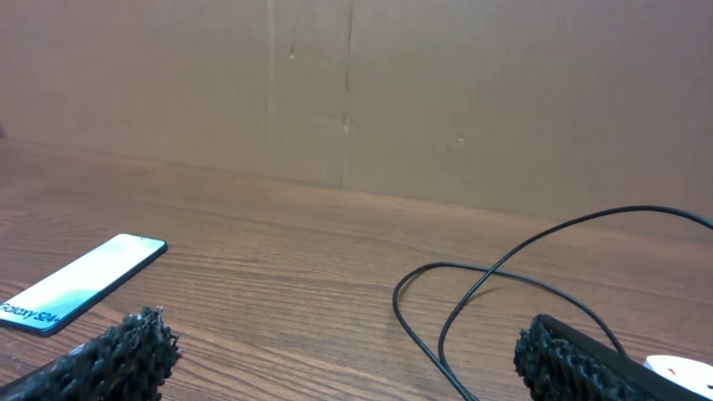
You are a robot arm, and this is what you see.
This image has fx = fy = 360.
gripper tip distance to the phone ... 39.5 cm.
